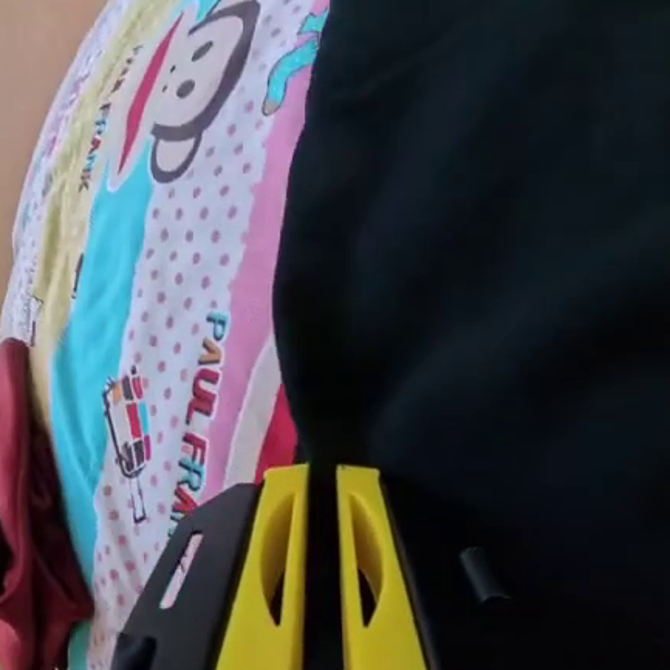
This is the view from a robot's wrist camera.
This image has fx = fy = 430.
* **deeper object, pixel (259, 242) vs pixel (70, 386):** pixel (70, 386)
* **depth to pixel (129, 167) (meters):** 0.386
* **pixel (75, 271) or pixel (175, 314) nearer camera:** pixel (175, 314)
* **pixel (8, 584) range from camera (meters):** 0.278
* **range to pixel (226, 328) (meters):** 0.281
